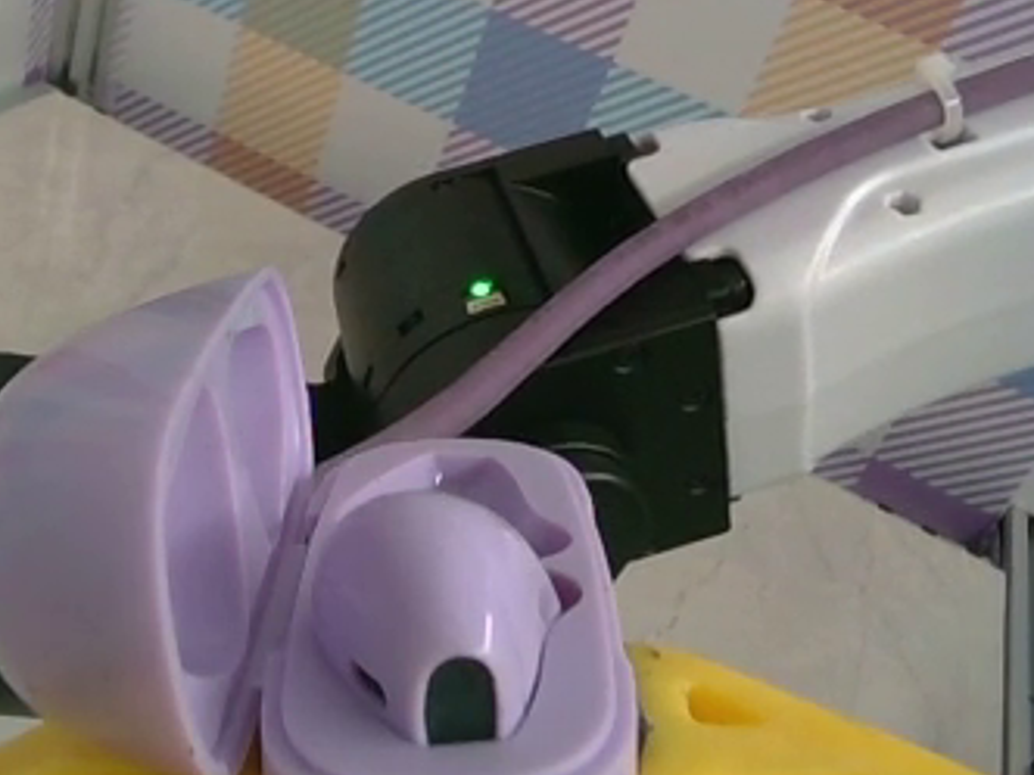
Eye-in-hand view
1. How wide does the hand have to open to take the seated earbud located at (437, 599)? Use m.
The width of the seated earbud located at (437, 599) is 0.013 metres.
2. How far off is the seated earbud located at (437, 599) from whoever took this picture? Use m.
The range from the camera to the seated earbud located at (437, 599) is 0.061 metres.
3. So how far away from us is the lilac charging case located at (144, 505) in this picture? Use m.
The lilac charging case located at (144, 505) is at a depth of 0.059 metres.
